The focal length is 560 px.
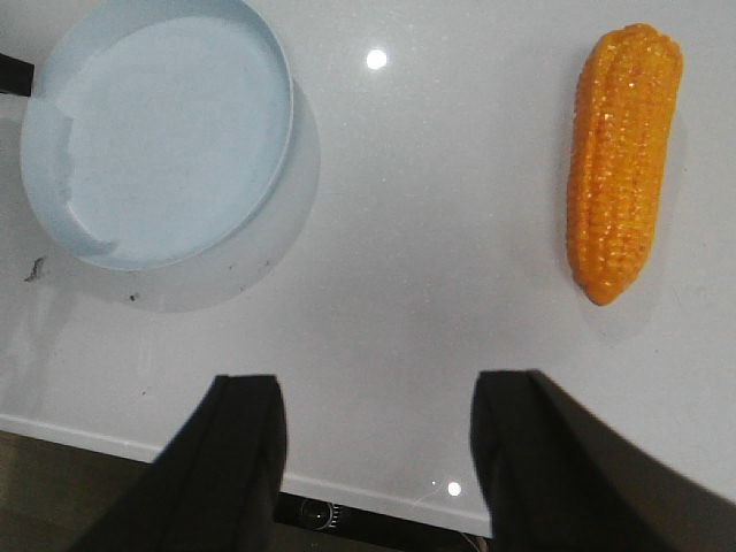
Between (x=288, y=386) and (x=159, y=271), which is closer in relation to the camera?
(x=288, y=386)

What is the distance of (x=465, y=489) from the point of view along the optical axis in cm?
28.4

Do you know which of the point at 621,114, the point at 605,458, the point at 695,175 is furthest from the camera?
the point at 695,175

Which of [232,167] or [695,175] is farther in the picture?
[232,167]

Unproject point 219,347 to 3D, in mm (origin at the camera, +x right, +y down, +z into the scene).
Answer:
(-83, 49, 325)

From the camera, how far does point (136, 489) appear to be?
3.12 inches

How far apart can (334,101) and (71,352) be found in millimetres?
218

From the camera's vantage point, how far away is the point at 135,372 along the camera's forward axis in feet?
1.092

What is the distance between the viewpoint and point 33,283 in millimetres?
359

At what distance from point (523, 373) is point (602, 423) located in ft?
0.075

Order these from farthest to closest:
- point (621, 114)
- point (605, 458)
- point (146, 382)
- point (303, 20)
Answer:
point (303, 20), point (146, 382), point (621, 114), point (605, 458)

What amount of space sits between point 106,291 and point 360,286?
0.158 m

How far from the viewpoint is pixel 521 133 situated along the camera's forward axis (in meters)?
0.314

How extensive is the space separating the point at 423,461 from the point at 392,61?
0.227 metres

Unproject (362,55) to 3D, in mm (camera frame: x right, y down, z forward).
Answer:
(-1, -125, 344)

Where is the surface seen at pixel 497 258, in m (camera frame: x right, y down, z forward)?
(0.071, -0.003, 0.303)

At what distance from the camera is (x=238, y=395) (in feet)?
0.334

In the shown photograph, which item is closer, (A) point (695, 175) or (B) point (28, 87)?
(A) point (695, 175)

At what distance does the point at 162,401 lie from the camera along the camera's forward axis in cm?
32.5

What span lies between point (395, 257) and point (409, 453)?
0.104 metres

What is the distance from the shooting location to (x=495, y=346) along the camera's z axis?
11.60 inches

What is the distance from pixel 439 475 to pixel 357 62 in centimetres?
23.9

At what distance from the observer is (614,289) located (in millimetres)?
263
